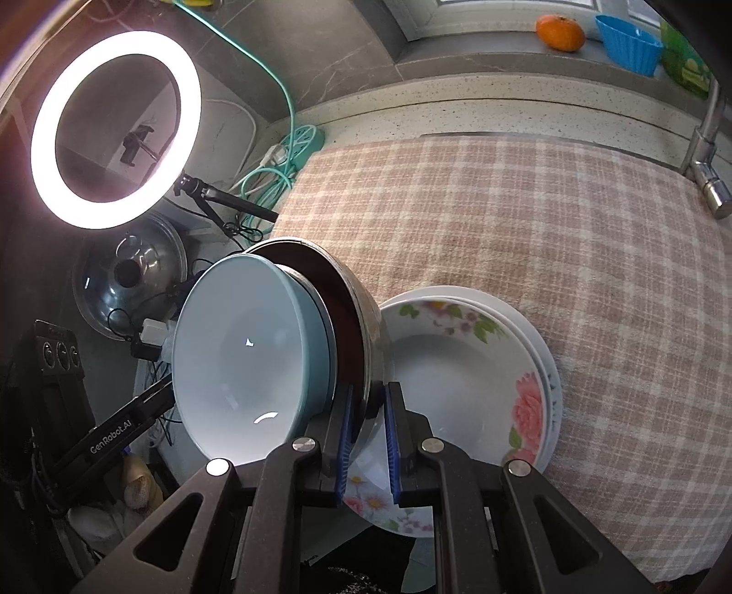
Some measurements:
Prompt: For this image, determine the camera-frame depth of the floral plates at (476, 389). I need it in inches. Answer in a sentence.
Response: The floral plates at (476, 389) sit about 7.7 inches away.

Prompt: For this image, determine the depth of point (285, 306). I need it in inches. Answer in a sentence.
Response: Point (285, 306) sits about 5.2 inches away.

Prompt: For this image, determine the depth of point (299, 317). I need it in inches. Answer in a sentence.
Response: Point (299, 317) sits about 4.3 inches away.

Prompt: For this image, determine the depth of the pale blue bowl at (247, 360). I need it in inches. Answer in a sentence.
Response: The pale blue bowl at (247, 360) sits about 5.7 inches away.

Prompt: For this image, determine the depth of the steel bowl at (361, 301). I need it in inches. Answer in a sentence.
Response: The steel bowl at (361, 301) sits about 4.9 inches away.

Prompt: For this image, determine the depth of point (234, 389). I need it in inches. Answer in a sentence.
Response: Point (234, 389) sits about 5.6 inches away.

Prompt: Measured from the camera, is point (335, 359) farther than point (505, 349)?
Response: no

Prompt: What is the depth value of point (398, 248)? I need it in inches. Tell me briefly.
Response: 11.3 inches or so.

